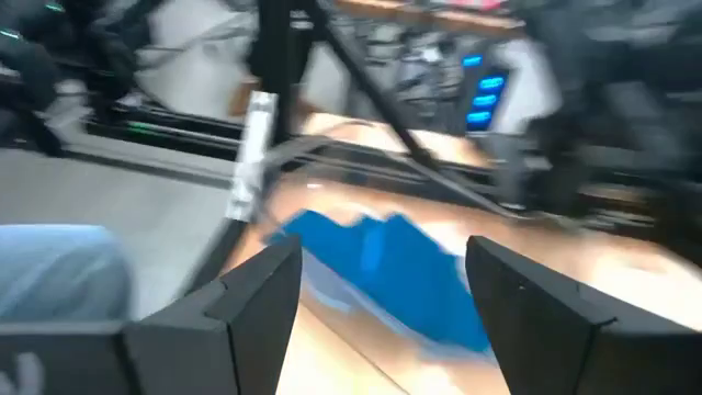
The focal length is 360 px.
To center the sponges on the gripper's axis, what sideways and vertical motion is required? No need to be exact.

2 centimetres right and 13 centimetres down should do it.

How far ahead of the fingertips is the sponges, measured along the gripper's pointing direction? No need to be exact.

Around 20 centimetres forward.

